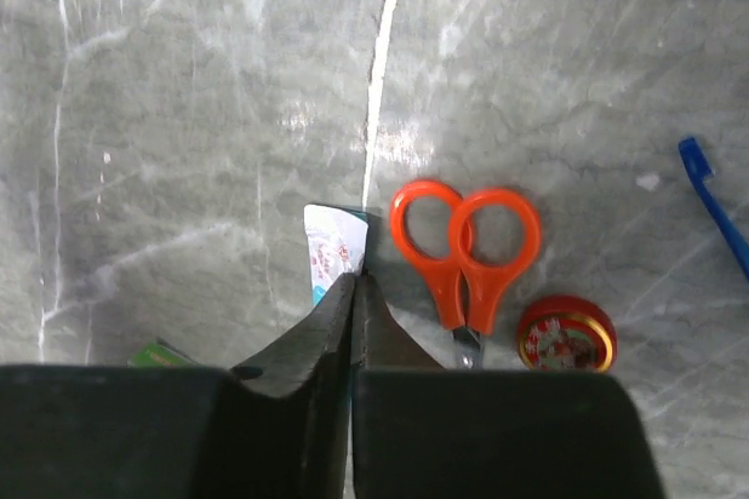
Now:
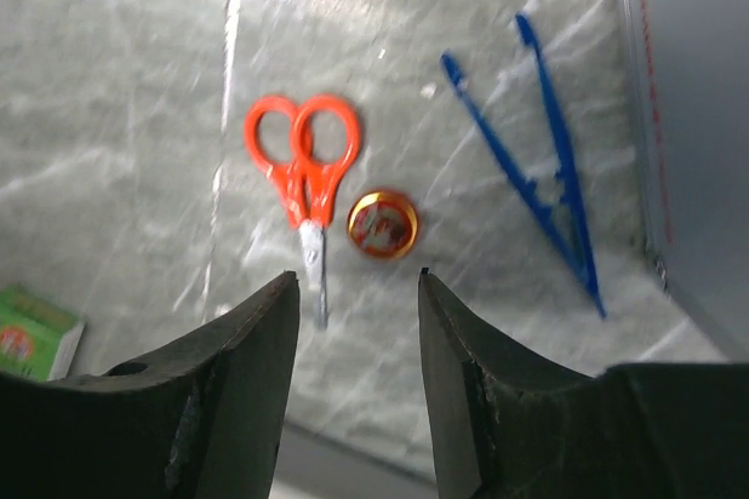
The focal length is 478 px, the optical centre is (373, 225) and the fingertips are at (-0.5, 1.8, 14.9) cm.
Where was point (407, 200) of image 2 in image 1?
[600, 315]
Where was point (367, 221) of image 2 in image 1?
[545, 340]
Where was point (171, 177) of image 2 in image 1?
[304, 257]
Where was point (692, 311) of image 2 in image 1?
out of view
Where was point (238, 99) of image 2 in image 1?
[381, 179]
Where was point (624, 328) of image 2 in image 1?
out of view
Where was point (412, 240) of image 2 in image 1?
[605, 366]
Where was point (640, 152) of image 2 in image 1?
out of view
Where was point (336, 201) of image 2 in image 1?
[501, 305]
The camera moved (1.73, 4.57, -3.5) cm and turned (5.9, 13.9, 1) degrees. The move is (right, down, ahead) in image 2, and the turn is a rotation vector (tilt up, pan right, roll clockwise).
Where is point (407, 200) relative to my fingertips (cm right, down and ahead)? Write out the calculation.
In image 1: (600, 315)
Lens distortion: small
Without the rotation = (600, 315) rotated by (-5.9, -13.9, -1) degrees = (476, 355)
Parallax in y = 355 - 200 = 155 px
Pixels from centre = 355 - 225 = 130 px
Depth = (focal length * move down - pixels from centre * move ahead) / parallax = (478 * 4.57 - 130 * (-3.5)) / 155 = (2184.46 - (-455)) / 155 = 2639.46 / 155 = 17.0 cm
Right of the camera = (x - centre x) * depth / focal length = (407 - 373) * 17.0 / 478 = 1.2 cm
Down from the camera = (y - centre y) * depth / focal length = (200 - 225) * 17.0 / 478 = -0.9 cm
Offset = (right, down, depth) - fingertips = (1.2, -0.9, 17.0) - (-0.5, 1.8, 14.9) = (1.7, -2.7, 2.1) cm
Between the fingers? no
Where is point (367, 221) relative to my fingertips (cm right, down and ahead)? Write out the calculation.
In image 1: (545, 340)
Lens distortion: small
Without the rotation = (545, 340) rotated by (-5.9, -13.9, -1) degrees = (428, 384)
Parallax in y = 384 - 221 = 163 px
Pixels from centre = 384 - 225 = 159 px
Depth = (focal length * move down - pixels from centre * move ahead) / parallax = (478 * 4.57 - 159 * (-3.5)) / 163 = (2184.46 - (-556.5)) / 163 = 2740.96 / 163 = 16.8 cm
Right of the camera = (x - centre x) * depth / focal length = (367 - 373) * 16.8 / 478 = -0.2 cm
Down from the camera = (y - centre y) * depth / focal length = (221 - 225) * 16.8 / 478 = -0.1 cm
Offset = (right, down, depth) - fingertips = (-0.2, -0.1, 16.8) - (-0.5, 1.8, 14.9) = (0.3, -1.9, 1.9) cm
Between the fingers? no
